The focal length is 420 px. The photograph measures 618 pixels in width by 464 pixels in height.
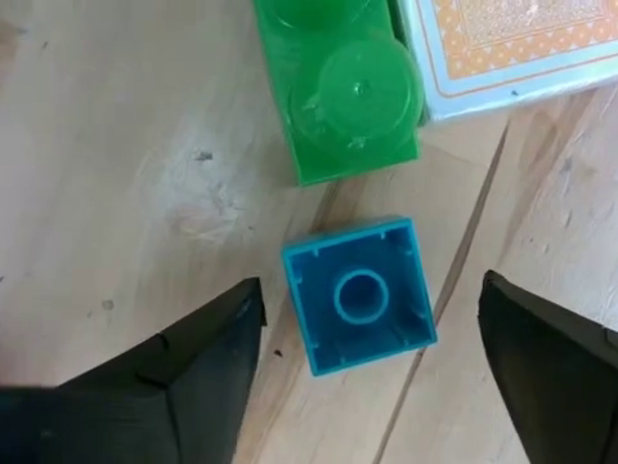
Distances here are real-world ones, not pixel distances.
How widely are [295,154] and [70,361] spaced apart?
0.092 meters

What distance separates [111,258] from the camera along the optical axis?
12.5cm

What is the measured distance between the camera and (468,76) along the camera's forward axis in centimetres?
10.2

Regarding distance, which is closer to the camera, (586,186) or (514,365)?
(514,365)

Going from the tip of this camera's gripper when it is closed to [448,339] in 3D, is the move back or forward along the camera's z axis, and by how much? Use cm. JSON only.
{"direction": "forward", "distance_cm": 2.4}

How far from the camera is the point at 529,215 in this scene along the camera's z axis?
0.420 ft

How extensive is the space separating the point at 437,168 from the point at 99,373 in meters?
0.101

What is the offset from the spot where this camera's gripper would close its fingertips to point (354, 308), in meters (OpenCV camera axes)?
(-0.006, 0.003, 0.002)

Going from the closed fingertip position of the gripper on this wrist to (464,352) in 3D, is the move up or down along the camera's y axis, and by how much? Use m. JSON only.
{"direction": "down", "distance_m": 0.022}

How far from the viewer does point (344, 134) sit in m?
0.088

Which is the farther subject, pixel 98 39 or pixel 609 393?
pixel 98 39

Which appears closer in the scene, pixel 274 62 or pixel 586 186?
pixel 274 62

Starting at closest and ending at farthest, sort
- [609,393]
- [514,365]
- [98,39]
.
[609,393] < [514,365] < [98,39]

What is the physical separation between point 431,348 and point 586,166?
0.076m

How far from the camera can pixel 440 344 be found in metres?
0.133

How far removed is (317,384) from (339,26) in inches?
4.03

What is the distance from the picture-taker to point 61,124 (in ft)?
0.390

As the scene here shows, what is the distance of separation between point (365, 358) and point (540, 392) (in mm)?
41

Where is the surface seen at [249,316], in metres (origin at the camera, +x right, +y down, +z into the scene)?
(-0.013, 0.018, 0.093)

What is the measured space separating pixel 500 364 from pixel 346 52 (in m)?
0.082

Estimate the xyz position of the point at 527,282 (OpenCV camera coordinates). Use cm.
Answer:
(7.1, 1.7, 13.1)

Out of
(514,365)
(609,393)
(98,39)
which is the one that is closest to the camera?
(609,393)

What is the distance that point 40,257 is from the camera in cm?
12.4

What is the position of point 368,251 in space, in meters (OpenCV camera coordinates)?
(0.016, 0.005, 0.111)

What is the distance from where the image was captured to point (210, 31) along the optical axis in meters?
0.117

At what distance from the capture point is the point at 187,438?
6.7 cm

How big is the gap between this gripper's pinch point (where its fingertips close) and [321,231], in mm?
29
